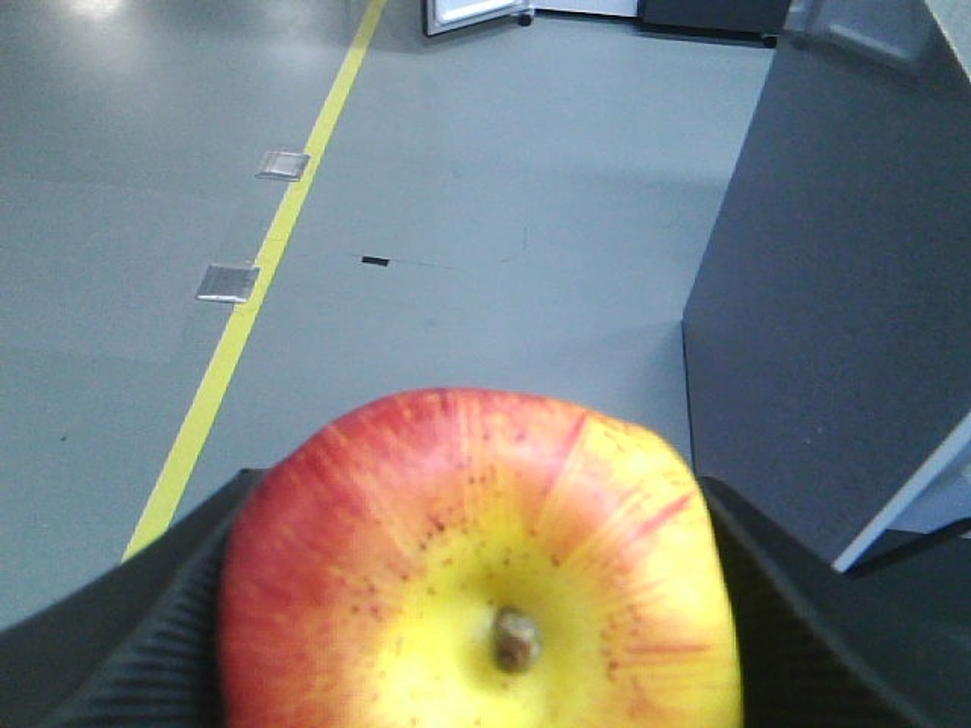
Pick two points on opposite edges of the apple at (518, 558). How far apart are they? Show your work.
True size ≈ 6.2 cm
Edges: (226, 558), (716, 558)
Apparent size = 716 - 226 = 490 px
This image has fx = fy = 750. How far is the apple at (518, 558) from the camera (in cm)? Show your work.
Distance from the camera = focal length · true size / apparent size = 750 · 6.2 / 490 = 9.5 cm
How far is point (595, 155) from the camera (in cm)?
208.5
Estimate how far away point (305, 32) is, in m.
2.484
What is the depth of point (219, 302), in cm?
169.8
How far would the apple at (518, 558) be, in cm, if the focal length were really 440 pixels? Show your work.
Distance from the camera = focal length · true size / apparent size = 440 · 6.2 / 490 = 5.6 cm
